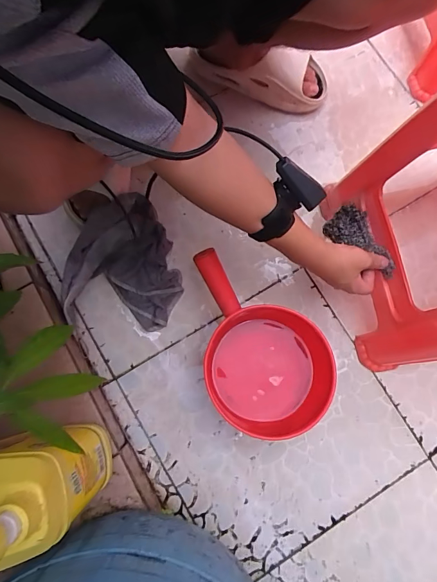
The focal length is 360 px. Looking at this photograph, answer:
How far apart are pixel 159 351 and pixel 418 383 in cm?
46.7

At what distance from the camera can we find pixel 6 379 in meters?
0.378

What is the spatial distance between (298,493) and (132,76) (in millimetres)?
638

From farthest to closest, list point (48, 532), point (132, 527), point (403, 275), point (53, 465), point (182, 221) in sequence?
point (182, 221), point (403, 275), point (132, 527), point (53, 465), point (48, 532)

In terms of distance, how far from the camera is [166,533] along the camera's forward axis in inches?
17.08

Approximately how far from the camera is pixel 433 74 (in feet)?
2.301

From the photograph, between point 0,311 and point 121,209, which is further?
point 121,209

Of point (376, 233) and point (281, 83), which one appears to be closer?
point (376, 233)

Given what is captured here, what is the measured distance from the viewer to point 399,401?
64.5 cm

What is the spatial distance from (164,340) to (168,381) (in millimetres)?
72

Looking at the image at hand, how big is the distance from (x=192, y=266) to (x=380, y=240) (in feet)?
1.049

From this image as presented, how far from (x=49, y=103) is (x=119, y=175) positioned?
0.472 meters

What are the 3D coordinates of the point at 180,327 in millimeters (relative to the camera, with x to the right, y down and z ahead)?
(-67, 66, 655)

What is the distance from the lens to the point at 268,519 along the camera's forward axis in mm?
604

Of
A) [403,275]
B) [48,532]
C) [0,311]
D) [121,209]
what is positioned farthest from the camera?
[121,209]

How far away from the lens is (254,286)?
2.232 feet

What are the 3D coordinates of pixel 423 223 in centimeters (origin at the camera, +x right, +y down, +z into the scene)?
(39.6, -13.0, 70.5)

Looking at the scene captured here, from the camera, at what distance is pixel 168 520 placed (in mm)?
467

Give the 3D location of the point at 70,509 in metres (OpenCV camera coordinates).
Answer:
(-0.147, 0.217, 0.362)

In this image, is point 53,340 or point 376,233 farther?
point 376,233

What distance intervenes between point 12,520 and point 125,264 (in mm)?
415

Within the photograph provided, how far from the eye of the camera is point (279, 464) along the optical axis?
620 millimetres

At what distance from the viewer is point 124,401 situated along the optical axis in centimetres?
62.9
